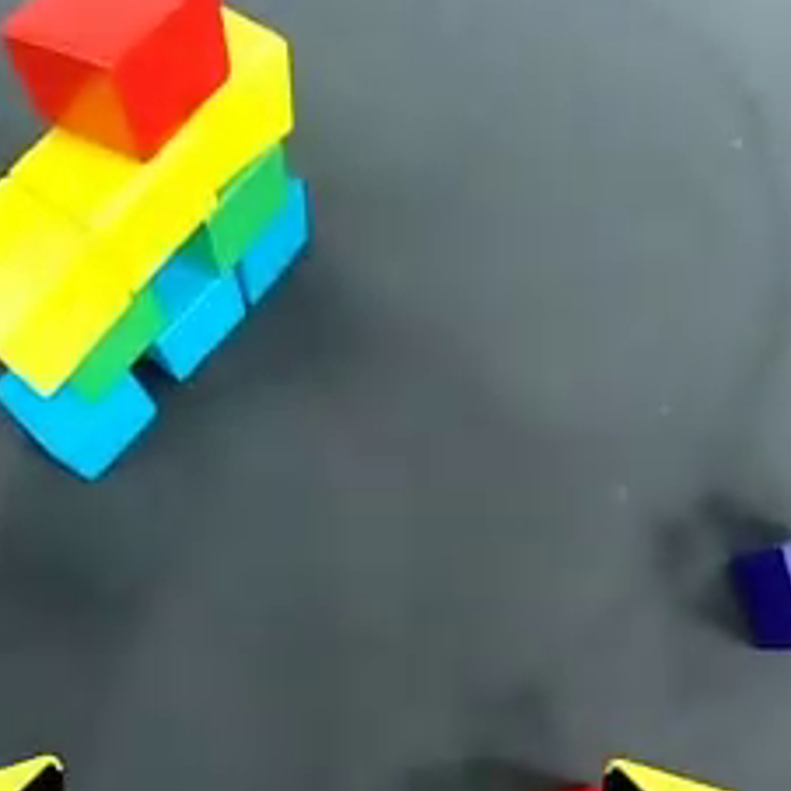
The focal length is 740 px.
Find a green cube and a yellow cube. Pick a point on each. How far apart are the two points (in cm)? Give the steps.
Green cube: at (110, 372), depth ≈ 18.0 cm
Yellow cube: at (19, 274), depth ≈ 13.1 cm
Difference in the image plane ≈ 1.3 cm
Depth difference = 18.0 − 13.1 = 4.9 cm
Distance = √(difference in the image plane² + depth difference²) = √(1.3² + 4.9²) = 5.1 cm
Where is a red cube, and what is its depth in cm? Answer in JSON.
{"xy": [120, 57], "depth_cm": 10.5}
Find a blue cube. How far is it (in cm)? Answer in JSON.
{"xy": [78, 432], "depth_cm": 19.0}
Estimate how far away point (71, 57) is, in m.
0.11
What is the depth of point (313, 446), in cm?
21.3
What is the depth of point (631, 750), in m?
0.19
